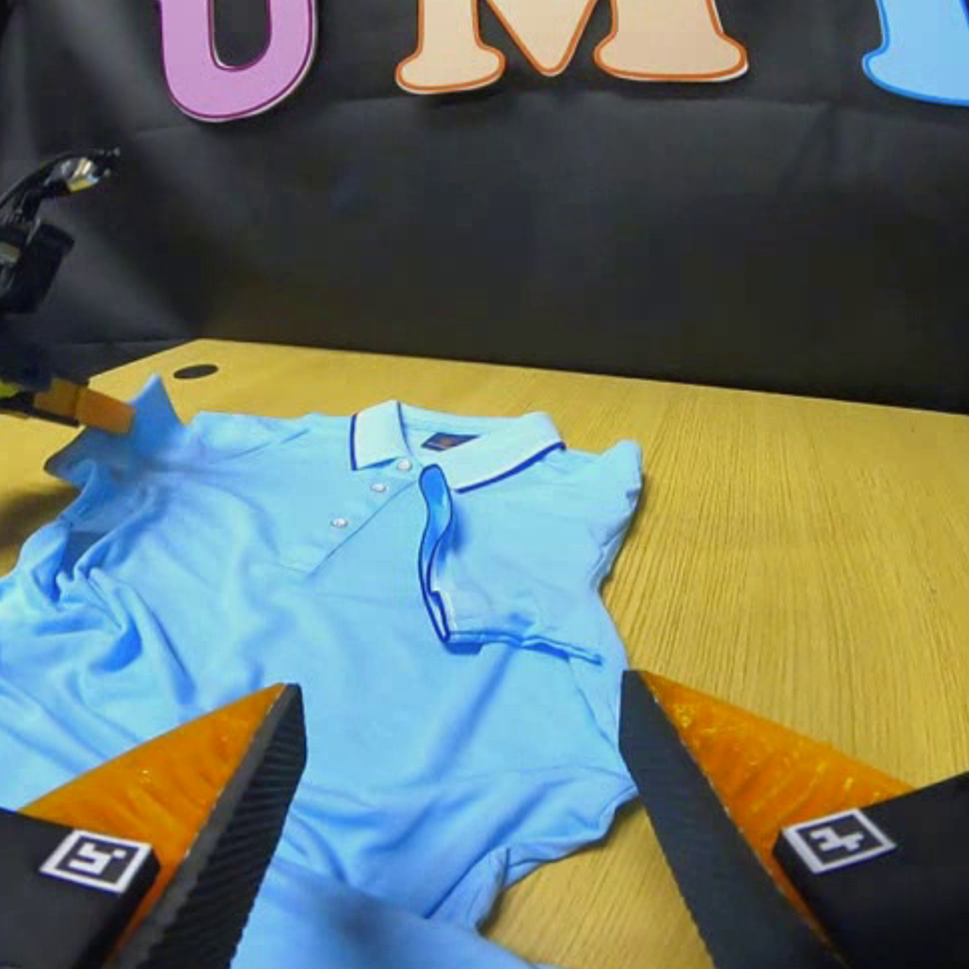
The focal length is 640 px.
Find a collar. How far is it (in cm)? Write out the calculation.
Location: (513, 437)
Edges: (351, 439), (541, 454)
Apparent span = √((541 − 351)² + (454 − 439)²) = 191 px
Physical span ≈ 14.7 cm
Depth = focal length × physical span / apparent span = 640 × 14.7 / 191 = 49.3 cm
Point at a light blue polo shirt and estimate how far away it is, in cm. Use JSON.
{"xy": [363, 557], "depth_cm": 35.5}
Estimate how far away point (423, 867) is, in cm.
16.7
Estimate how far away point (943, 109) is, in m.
0.425
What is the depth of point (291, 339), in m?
0.802
